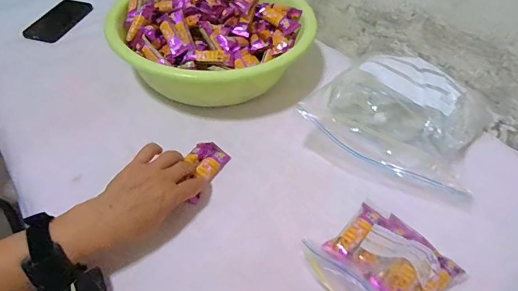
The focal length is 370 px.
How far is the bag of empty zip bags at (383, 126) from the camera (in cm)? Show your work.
Endpoints: (302, 116), (467, 190)
True size ≈ 26.1 cm
Size in pixels = √((467 - 302)² + (190 - 116)²) = 181 px
Depth = focal length × true size / size in pixels = 370 × 26.1 / 181 = 53.4 cm
